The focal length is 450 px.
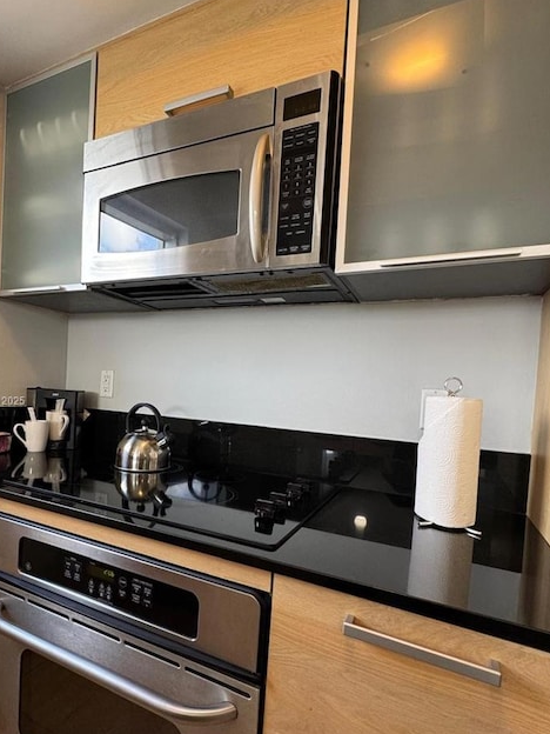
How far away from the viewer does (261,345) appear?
1.51 m

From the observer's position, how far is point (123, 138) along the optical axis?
127 cm

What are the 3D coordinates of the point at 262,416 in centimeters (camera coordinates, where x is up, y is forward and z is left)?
(-17, 148, 4)

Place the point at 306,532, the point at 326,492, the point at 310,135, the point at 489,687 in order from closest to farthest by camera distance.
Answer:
the point at 489,687
the point at 306,532
the point at 310,135
the point at 326,492

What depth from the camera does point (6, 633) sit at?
0.97m

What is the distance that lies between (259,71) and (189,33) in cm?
27

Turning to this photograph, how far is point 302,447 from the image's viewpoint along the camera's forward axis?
4.61ft

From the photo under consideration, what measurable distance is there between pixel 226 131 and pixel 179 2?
460 mm

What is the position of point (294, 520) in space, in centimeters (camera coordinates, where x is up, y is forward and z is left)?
(-33, 95, -4)

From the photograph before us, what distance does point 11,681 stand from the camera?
996mm

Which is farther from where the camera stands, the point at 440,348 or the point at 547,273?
the point at 440,348

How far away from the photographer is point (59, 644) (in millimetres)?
928

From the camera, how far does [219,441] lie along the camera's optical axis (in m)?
1.53

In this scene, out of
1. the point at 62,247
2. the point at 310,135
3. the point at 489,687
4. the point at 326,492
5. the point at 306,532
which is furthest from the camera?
the point at 62,247

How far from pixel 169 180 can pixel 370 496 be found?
995mm

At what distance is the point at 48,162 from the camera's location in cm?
150

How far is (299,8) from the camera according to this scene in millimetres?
1123

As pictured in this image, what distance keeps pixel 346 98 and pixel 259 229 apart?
344 mm

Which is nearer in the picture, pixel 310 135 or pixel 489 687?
pixel 489 687

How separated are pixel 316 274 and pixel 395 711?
879 millimetres

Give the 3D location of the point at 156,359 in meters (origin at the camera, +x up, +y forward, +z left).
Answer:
(0.02, 1.68, 0.45)

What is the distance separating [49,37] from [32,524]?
143 cm
